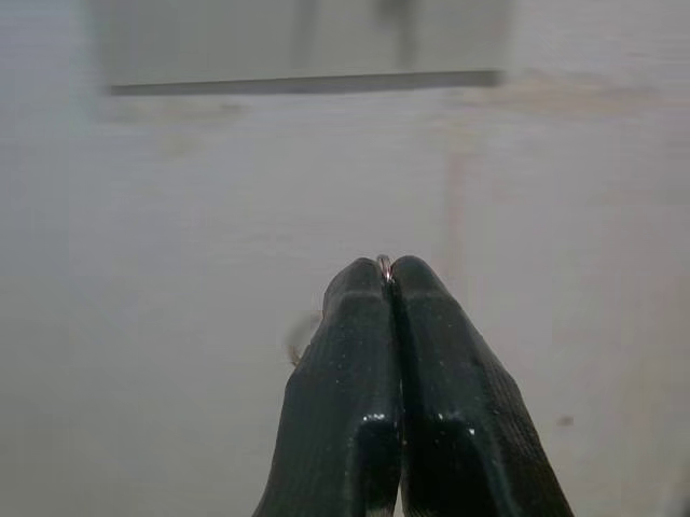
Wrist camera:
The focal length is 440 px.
Input: which one is more distant pixel (266, 137) or pixel (362, 284)
Output: pixel (266, 137)
Input: How far off is pixel (183, 170) from whoever took this picture?
Output: 352 millimetres
Input: Where along the depth axis is pixel (162, 120), counting from the camera?
Output: 335 millimetres
Input: Would pixel (265, 72) be more than 470 millimetres from the camera in this shot? (Y/N)
Output: N
Input: What's the distance from my viewpoint to pixel (260, 273)?
Output: 389 millimetres
Input: What is the depth value of pixel (435, 169)?
Output: 357 millimetres
